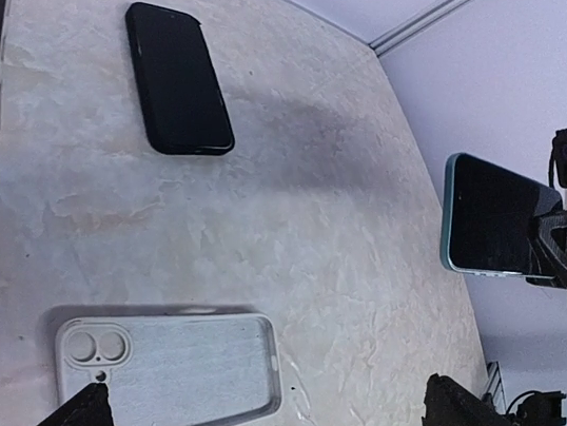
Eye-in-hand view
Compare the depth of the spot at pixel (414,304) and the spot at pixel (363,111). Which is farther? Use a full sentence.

Between the spot at pixel (414,304) and the spot at pixel (363,111), the more distant from the lens is the spot at pixel (363,111).

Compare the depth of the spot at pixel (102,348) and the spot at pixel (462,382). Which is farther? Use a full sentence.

Between the spot at pixel (102,348) and the spot at pixel (462,382), the more distant from the lens is the spot at pixel (462,382).

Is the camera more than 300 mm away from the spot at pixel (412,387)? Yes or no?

Yes

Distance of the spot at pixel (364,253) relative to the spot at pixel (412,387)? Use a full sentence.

The distance from the spot at pixel (412,387) to the spot at pixel (364,253) is 173 mm.

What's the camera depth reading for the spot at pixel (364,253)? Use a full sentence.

The spot at pixel (364,253) appears at a camera distance of 401 mm.

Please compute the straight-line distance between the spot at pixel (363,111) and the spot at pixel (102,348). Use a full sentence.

The distance of the spot at pixel (363,111) from the spot at pixel (102,348) is about 485 mm.

